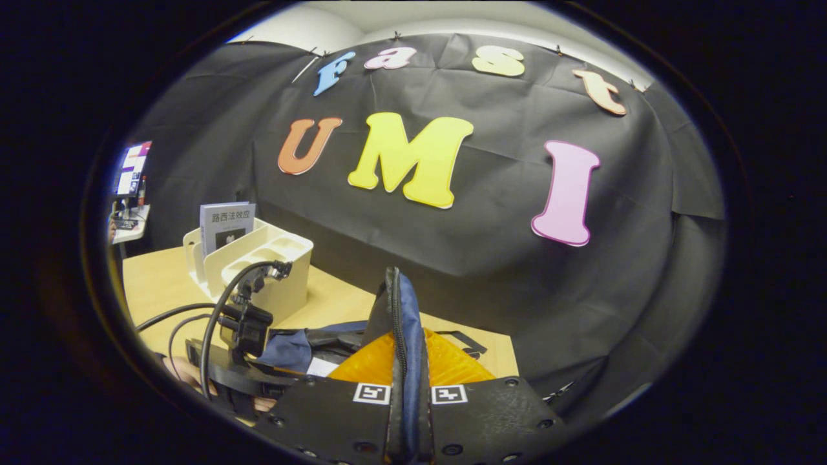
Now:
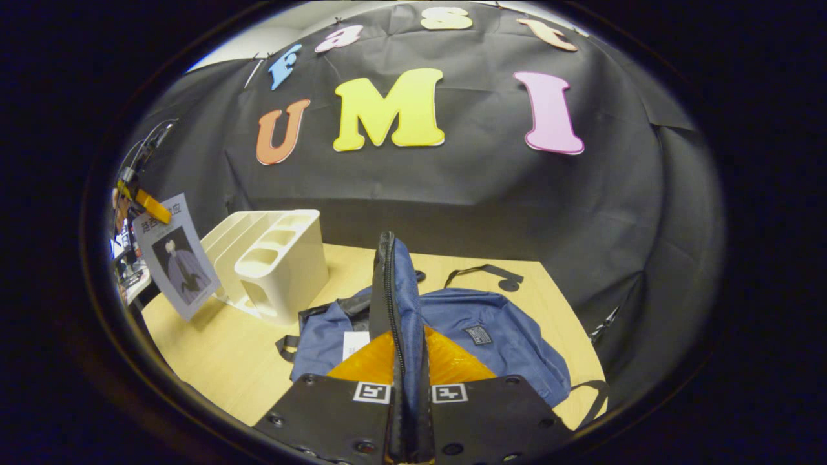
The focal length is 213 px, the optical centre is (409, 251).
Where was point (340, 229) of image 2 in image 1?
[331, 261]
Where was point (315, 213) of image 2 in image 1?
[309, 244]
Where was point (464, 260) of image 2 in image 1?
[437, 321]
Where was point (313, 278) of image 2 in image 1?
[289, 300]
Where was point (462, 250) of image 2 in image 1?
[438, 313]
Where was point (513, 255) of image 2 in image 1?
[487, 327]
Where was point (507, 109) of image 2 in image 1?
[525, 184]
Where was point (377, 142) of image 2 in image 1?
[389, 188]
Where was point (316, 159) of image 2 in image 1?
[329, 185]
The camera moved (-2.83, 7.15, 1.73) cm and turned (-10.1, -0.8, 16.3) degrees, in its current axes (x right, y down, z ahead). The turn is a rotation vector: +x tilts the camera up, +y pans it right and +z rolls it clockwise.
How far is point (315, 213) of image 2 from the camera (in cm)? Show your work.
Same point in image 1: (309, 244)
Lens distortion: too large to triangulate
Depth by eye ~ 44.8 cm
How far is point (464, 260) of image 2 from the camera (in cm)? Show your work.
Same point in image 1: (437, 321)
Lens distortion: too large to triangulate
Depth by eye ~ 61.1 cm
